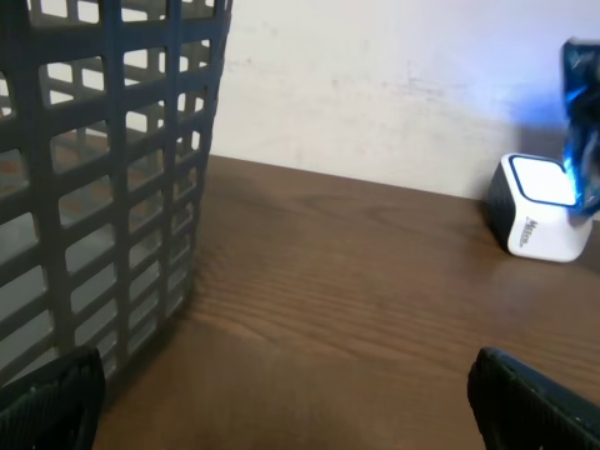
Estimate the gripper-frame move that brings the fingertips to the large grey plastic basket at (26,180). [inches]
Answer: 3.1 inches to the left, 1.2 inches up and 1.9 inches forward
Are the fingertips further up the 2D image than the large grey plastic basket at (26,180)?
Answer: no
